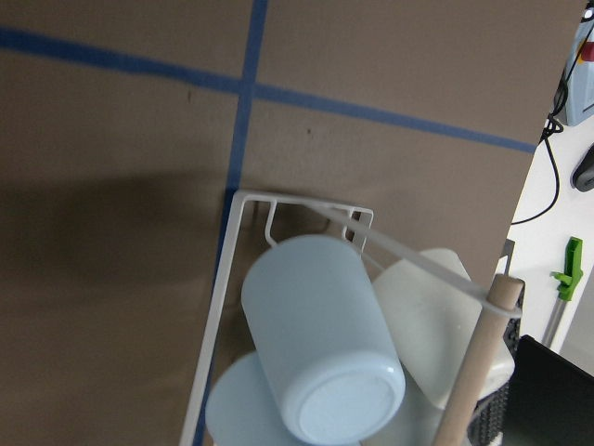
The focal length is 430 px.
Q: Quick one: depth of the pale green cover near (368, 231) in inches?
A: Not in the image.
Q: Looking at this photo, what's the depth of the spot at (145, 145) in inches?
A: 10.0 inches.
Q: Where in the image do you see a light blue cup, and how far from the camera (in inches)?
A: (319, 372), 7.0 inches
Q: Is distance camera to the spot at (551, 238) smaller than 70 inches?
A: Yes.
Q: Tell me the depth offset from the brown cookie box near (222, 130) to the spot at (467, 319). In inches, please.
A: Not in view.
